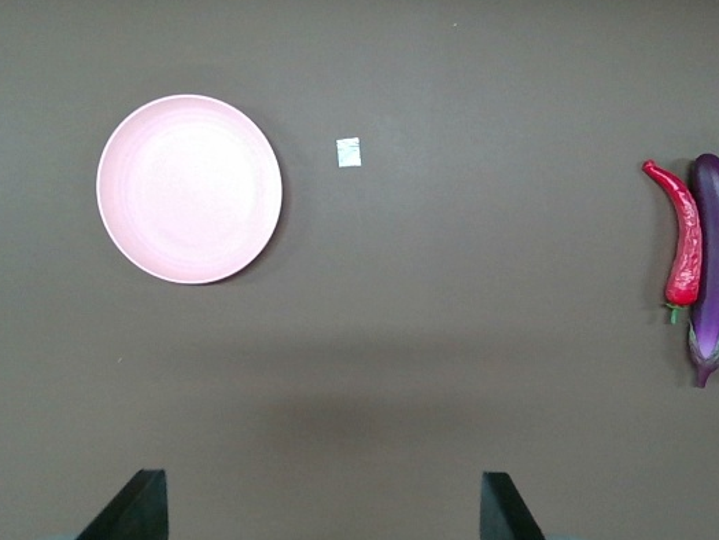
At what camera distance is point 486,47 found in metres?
0.568

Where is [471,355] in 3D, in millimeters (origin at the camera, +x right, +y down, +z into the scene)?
(124, 95, 590)

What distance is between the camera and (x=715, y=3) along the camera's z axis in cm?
56.0

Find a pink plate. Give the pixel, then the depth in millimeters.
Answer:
(190, 187), 580 millimeters

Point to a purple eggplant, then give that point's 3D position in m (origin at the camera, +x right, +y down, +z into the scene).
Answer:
(718, 256), at (0.372, -0.014, 0.547)

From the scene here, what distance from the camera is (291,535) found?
609 mm

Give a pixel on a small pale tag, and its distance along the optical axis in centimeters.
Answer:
[349,151], 57.9 centimeters

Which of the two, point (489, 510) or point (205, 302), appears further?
point (205, 302)

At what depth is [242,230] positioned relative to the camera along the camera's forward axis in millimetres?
581

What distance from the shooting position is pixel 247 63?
574mm

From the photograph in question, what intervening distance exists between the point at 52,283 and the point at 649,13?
0.712 meters

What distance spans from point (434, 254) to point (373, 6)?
0.272 metres

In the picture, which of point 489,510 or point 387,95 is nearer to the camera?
point 489,510

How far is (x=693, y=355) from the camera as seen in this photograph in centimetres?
56.9

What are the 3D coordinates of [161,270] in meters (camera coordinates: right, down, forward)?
(-0.215, 0.000, 0.577)

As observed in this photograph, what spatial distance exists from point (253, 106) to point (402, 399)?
1.184 ft

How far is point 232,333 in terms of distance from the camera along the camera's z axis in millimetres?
594

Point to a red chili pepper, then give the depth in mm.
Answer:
(681, 239), 562 mm

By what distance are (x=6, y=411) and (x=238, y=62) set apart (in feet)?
1.566

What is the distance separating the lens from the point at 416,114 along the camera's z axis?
574mm
